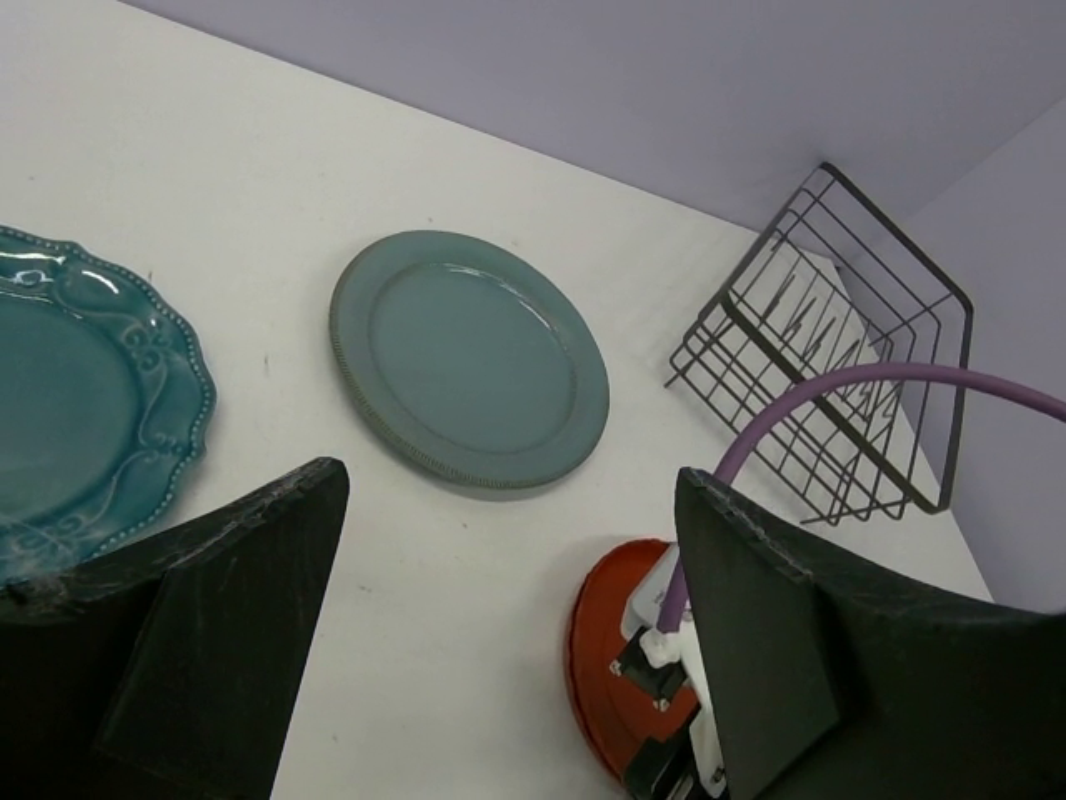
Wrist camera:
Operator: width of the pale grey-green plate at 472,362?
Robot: 21.3 centimetres.
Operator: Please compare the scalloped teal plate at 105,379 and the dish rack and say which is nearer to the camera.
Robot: The scalloped teal plate.
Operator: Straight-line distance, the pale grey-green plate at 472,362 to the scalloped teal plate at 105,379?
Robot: 22.7 centimetres.
